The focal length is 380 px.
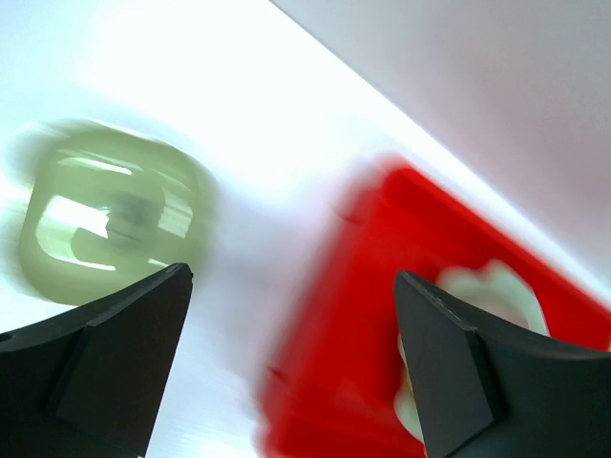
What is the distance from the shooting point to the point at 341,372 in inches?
16.44

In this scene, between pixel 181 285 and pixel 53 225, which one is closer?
pixel 181 285

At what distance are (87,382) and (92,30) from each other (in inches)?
13.16

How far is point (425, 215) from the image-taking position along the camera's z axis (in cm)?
40.7

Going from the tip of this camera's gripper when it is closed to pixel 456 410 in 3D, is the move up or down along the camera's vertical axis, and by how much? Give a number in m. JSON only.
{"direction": "down", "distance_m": 0.025}

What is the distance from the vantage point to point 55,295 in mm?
309

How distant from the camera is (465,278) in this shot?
425mm

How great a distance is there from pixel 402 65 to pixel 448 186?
17.1 cm

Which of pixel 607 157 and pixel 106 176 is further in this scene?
pixel 607 157

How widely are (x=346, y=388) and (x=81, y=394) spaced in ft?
1.251

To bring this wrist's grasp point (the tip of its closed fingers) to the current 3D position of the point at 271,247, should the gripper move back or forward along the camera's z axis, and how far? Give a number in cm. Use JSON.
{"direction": "forward", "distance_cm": 23.3}

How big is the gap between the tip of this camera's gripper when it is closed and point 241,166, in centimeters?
23.8

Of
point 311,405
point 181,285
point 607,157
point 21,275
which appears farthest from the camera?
point 311,405

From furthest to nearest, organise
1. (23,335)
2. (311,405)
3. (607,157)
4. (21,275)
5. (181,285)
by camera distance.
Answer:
(311,405) → (607,157) → (21,275) → (181,285) → (23,335)

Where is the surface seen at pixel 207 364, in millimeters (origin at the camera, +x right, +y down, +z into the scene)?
(-95, 128, 361)

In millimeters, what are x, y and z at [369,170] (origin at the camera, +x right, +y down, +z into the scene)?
(72, -70, 423)

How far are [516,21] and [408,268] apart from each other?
267 mm

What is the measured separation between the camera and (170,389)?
0.348 metres

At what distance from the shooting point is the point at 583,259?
1.779 feet

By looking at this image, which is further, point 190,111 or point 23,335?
point 190,111

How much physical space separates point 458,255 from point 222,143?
310mm

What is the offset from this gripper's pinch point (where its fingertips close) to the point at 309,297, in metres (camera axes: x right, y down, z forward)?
(0.011, 0.052, 0.248)

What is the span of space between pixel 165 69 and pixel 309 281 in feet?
0.812

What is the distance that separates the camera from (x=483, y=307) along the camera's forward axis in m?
0.413

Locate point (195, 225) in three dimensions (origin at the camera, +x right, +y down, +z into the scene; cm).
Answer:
(-10.2, -0.6, 34.6)

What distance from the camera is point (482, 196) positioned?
0.491 metres

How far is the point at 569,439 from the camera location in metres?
0.055
